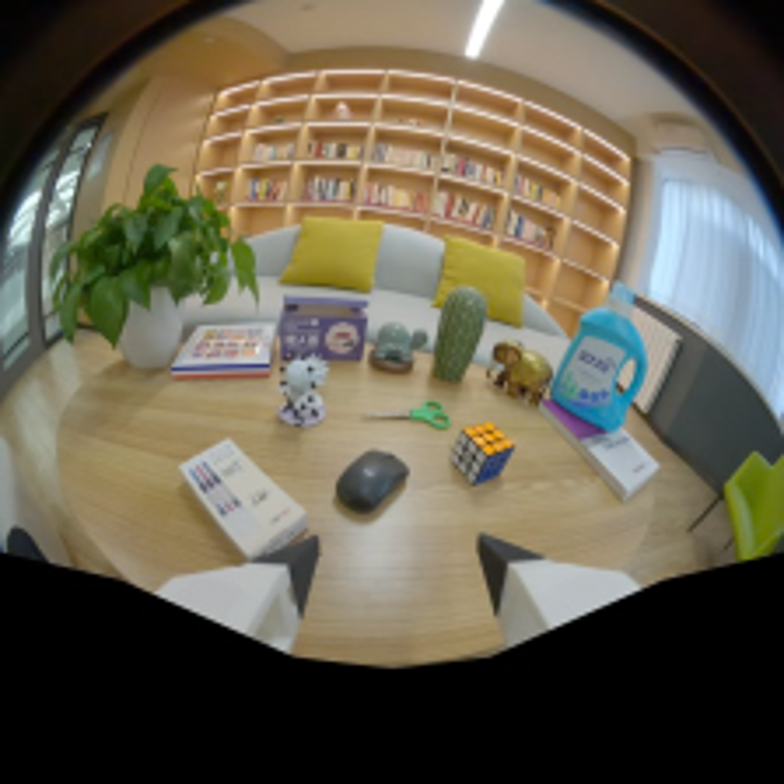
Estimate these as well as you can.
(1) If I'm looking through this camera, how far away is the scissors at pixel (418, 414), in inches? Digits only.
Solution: 18.4
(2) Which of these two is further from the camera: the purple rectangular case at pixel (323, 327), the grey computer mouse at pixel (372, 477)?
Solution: purple rectangular case
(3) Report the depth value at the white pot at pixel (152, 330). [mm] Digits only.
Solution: 397
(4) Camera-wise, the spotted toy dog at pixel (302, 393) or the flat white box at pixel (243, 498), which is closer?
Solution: flat white box
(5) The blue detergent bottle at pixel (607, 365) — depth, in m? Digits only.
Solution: 0.446
